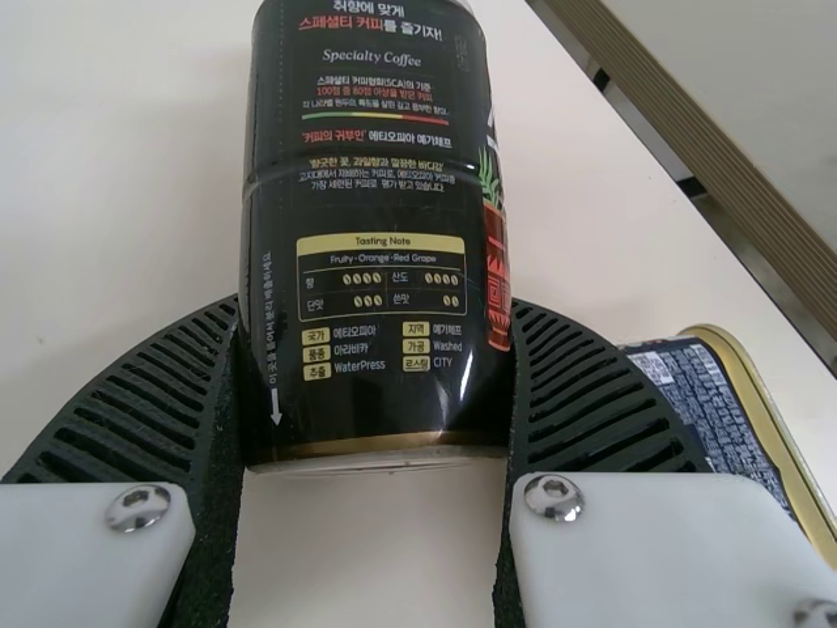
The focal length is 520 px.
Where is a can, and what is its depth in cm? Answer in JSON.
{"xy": [375, 293], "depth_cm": 9.4}
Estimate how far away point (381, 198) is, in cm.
9.8
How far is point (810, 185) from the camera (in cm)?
30.4
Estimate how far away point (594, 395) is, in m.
0.088
